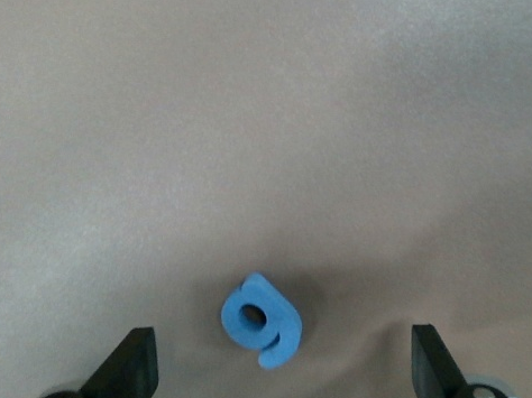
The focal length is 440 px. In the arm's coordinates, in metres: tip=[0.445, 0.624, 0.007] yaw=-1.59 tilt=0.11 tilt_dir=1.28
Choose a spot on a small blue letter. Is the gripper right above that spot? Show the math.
Small blue letter: at (262, 320)
Spot straight below the gripper: (284, 332)
Offset right in the picture ≈ -0.010 m
Offset up in the picture ≈ 0.002 m
Picture right, in the arm's axes = (cos(yaw), sin(yaw)) = (cos(-1.59), sin(-1.59)) = (-0.019, -1.000)
Picture up, in the arm's axes = (-sin(yaw), cos(yaw)) = (1.000, -0.019)
Move = offset right × picture right + offset up × picture up = -0.010 × (-0.019, -1.000) + 0.002 × (1.000, -0.019) = (0.002, 0.010) m
Target = tip + move = (0.445, 0.624) + (0.002, 0.010) = (0.447, 0.634) m
Distance to move = √(0.002² + 0.010²) = 0.010 m
Lined up (within 0.02 m)? 0.010 < 0.02, so yes
